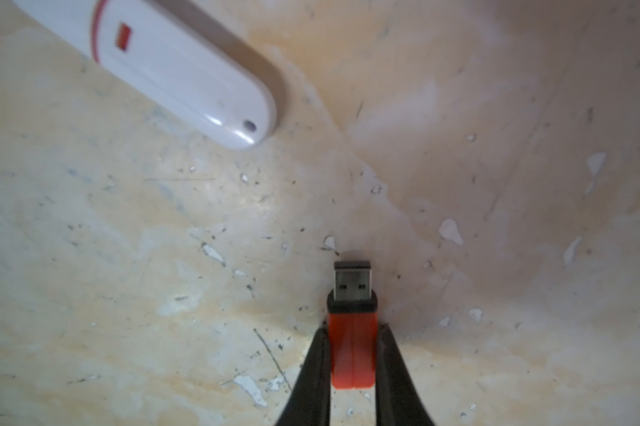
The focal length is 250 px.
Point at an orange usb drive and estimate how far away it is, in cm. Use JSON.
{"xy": [351, 297], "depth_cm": 8.4}
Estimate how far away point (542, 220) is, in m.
0.079
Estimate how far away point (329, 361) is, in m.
0.085
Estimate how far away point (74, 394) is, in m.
0.112
